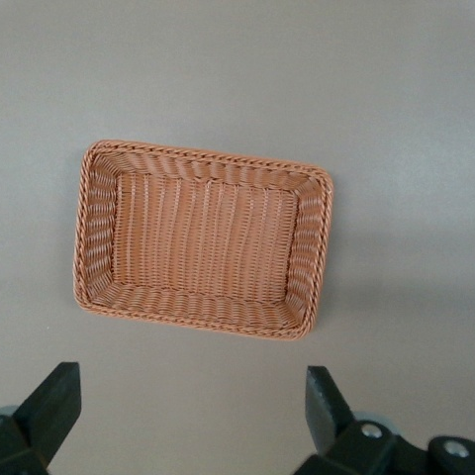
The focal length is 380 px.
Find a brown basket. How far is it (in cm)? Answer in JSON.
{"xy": [196, 237], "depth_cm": 58.4}
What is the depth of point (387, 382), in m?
0.60
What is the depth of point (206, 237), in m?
0.58
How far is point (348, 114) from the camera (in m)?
0.56
